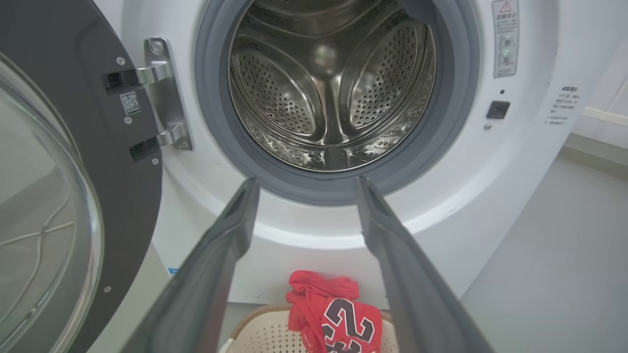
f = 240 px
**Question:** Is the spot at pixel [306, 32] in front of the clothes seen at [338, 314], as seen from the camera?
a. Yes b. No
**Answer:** b. No

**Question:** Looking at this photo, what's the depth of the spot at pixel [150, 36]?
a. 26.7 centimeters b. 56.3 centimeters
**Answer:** a. 26.7 centimeters

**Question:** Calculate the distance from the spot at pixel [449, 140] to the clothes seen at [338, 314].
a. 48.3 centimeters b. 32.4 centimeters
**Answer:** b. 32.4 centimeters

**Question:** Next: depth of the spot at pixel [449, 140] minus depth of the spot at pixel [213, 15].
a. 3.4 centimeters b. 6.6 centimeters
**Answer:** b. 6.6 centimeters

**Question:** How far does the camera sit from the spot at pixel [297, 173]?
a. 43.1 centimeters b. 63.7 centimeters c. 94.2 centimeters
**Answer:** a. 43.1 centimeters

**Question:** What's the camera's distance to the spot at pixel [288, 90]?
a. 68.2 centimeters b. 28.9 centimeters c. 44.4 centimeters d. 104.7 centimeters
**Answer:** a. 68.2 centimeters

